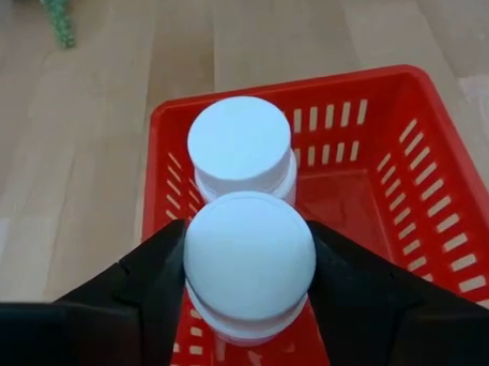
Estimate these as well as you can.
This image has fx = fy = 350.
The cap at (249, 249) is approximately 3.4 cm in width.
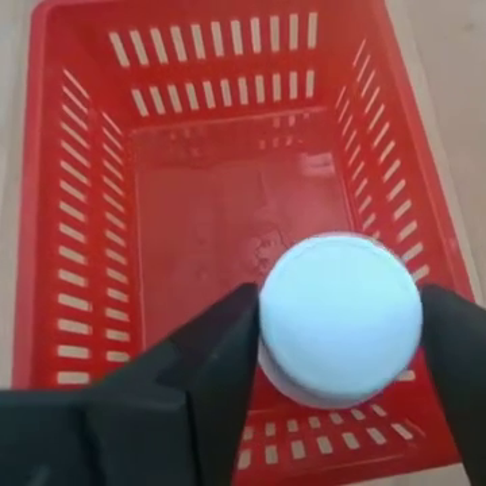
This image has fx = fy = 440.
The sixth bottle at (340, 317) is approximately 3.4 cm in width.
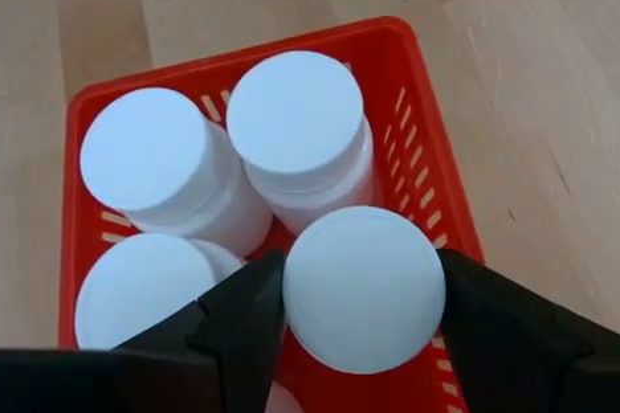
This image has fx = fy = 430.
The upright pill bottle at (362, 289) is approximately 3.3 cm in width.
